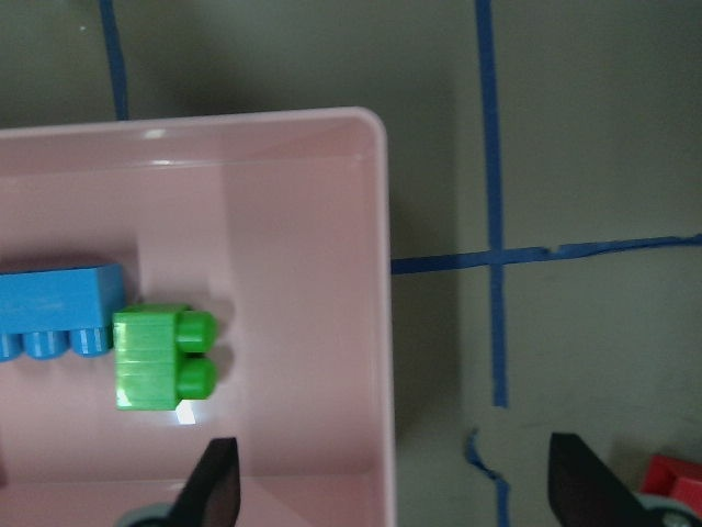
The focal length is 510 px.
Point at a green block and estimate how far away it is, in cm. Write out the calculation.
Position in the image: (161, 339)
Edges: (115, 357), (204, 357)
Apparent span = 204 - 115 = 89 px
Physical span: about 5.5 cm
Distance = focal length * physical span / apparent span = 510 * 5.5 / 89 = 31.5 cm
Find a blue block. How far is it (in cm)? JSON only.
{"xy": [57, 310], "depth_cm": 31.5}
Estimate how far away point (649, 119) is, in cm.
32.9
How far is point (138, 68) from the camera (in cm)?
33.5
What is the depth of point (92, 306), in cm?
31.4
